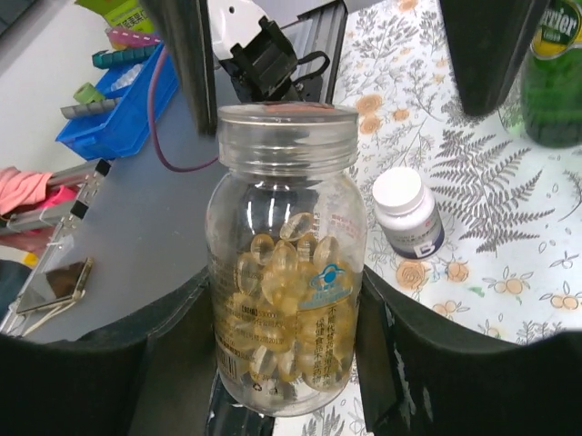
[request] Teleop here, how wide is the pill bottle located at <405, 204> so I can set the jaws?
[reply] To fit around the pill bottle located at <405, 204>, the fingers should spread 0.046 metres.
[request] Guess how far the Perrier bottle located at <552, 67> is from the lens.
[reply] The Perrier bottle located at <552, 67> lies at roughly 0.267 metres from the camera.
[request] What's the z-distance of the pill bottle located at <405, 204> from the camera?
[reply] Measured from the camera, the pill bottle located at <405, 204> is 0.271 metres away.
